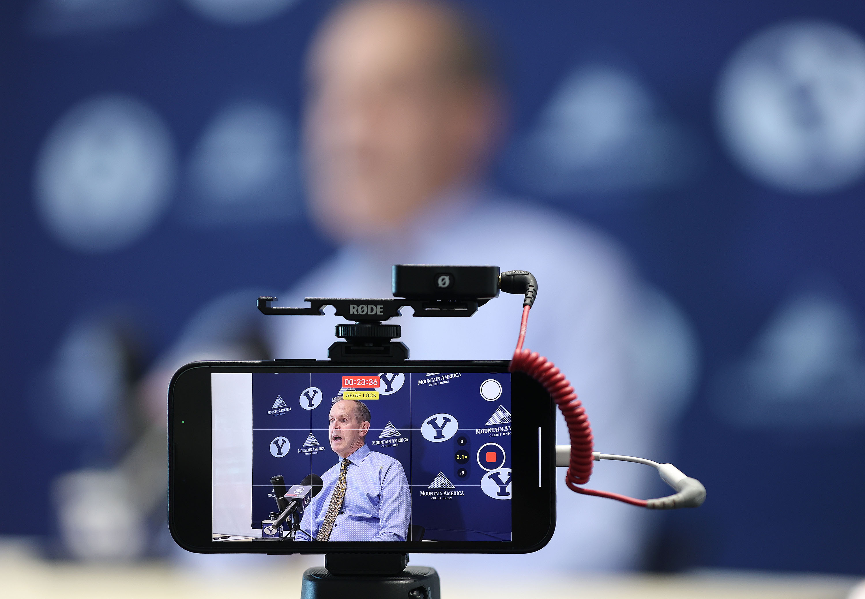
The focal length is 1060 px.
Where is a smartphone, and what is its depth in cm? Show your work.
Pixel: (389, 472)
Edges: (169, 453), (553, 461)
Apparent span = √((553 − 169)² + (461 − 453)²) = 384 px
Actual span ≈ 15.2 cm
Depth = focal length × actual span ÷ apparent span = 1060 × 15.2 ÷ 384 = 42.0 cm
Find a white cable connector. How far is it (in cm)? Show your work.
Pixel: (666, 471)
Edges: (555, 447), (704, 497)
Apparent span = √((704 − 555)² + (497 − 447)²) = 157 px
Actual span ≈ 5.7 cm
Depth = focal length × actual span ÷ apparent span = 1060 × 5.7 ÷ 157 = 38.5 cm
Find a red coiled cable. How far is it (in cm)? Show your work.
Pixel: (567, 411)
Edges: (522, 307), (609, 498)
Apparent span = √((609 − 522)² + (498 − 307)²) = 210 px
Actual span ≈ 7.8 cm
Depth = focal length × actual span ÷ apparent span = 1060 × 7.8 ÷ 210 = 39.4 cm
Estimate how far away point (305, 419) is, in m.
0.424
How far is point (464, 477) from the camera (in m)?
0.419
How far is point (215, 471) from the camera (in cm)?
41.5
